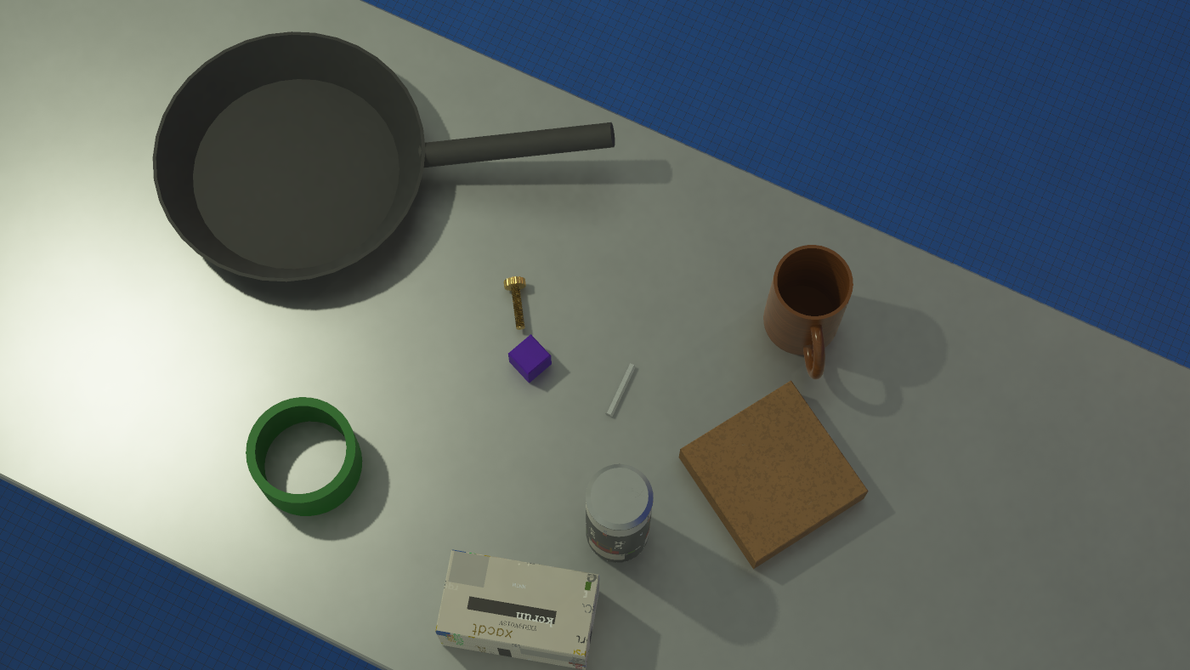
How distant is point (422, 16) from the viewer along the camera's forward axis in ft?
8.724

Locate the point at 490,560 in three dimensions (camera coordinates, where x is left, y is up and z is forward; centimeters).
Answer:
(8.4, -18.2, 148.7)

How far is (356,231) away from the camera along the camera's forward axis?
1649mm

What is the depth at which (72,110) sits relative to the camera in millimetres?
1691

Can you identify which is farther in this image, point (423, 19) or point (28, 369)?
point (423, 19)

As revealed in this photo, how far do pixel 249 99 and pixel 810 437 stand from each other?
596 mm

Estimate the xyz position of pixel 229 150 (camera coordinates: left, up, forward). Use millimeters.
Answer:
(331, 167, 1674)

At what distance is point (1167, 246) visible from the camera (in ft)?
8.362

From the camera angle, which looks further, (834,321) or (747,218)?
(747,218)

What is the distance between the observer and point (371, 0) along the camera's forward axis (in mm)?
2667

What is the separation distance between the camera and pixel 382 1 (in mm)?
2667

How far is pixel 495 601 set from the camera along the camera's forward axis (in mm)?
1477

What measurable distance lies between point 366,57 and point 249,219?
0.590 feet

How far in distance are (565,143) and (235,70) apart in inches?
12.41

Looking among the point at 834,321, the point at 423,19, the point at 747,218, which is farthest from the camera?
the point at 423,19

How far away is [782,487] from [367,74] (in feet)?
1.732

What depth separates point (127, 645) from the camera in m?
2.373
